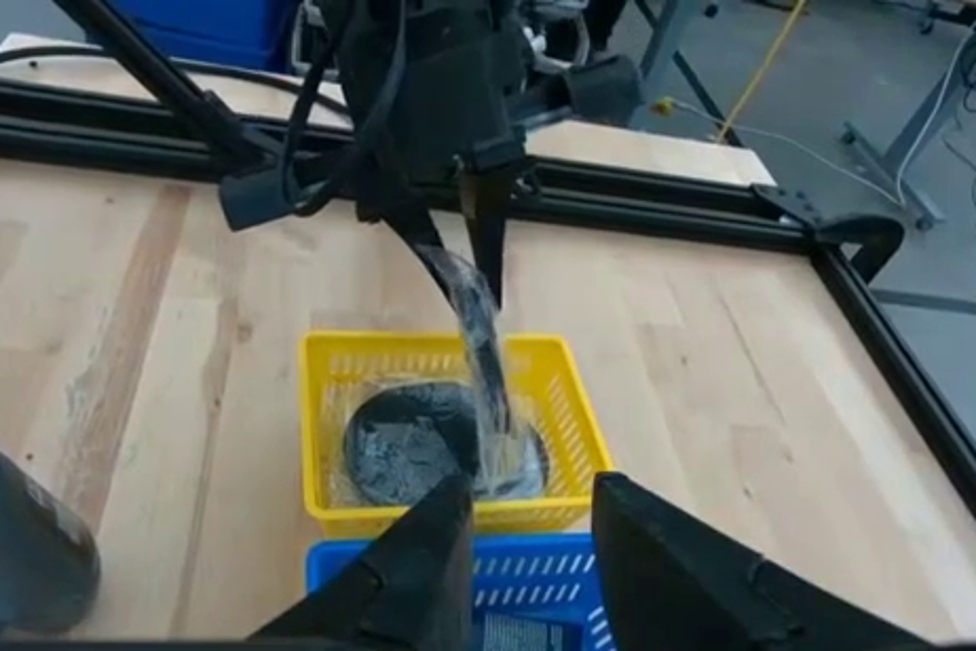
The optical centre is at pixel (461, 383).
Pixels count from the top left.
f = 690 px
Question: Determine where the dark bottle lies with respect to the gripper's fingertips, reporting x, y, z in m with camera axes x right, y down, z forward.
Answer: [-0.163, 0.036, 0.128]

